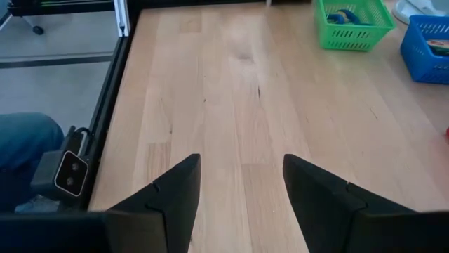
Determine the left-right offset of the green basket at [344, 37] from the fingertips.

Right 201mm

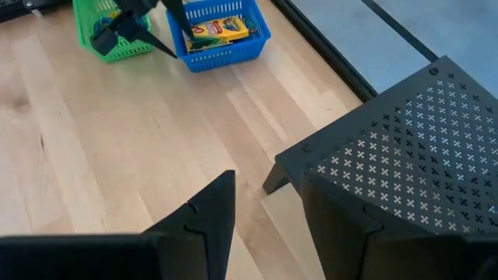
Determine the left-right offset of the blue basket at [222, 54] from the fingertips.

Left 54mm

